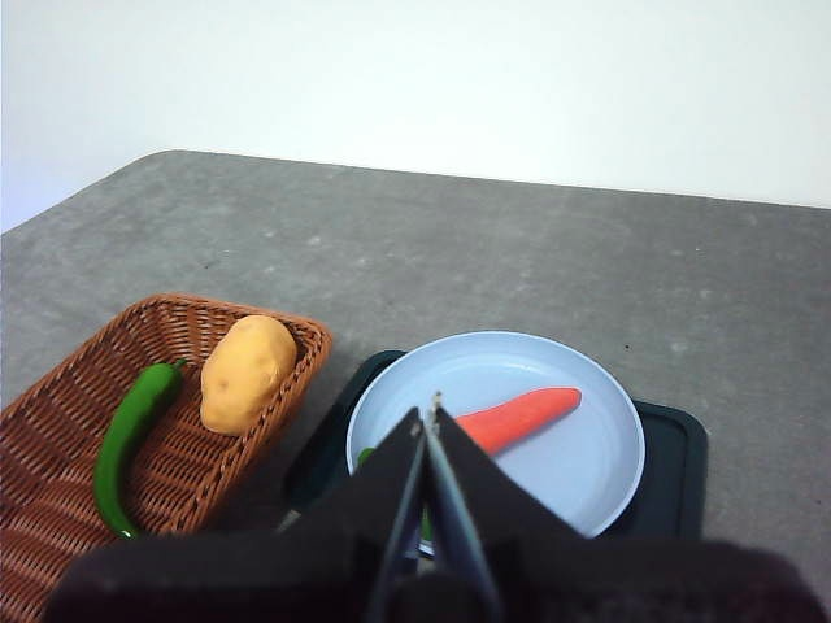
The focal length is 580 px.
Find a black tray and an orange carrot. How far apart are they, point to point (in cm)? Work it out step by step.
Black tray: at (665, 506), depth ≈ 37.3 cm
Orange carrot: at (497, 427), depth ≈ 39.9 cm
Gap across the image ≈ 11.2 cm
Depth gap = 39.9 - 37.3 = 2.6 cm
Distance = √(gap across the image² + depth gap²) = √(11.2² + 2.6²) = 11.5 cm
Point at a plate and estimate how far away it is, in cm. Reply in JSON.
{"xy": [581, 464], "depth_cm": 40.0}
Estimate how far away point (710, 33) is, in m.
0.594
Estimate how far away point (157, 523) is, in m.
0.394
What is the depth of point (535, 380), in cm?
45.5
